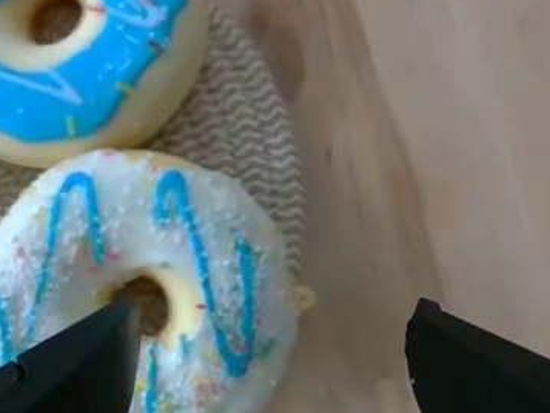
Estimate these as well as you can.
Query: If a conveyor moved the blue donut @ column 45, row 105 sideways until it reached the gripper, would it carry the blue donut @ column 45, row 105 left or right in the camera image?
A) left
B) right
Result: B)
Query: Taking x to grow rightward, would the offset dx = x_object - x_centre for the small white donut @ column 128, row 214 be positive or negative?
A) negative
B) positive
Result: A)
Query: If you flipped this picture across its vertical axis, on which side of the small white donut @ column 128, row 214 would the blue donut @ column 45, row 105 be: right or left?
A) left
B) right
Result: B)
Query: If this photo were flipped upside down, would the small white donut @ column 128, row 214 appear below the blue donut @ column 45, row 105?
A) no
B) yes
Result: A)
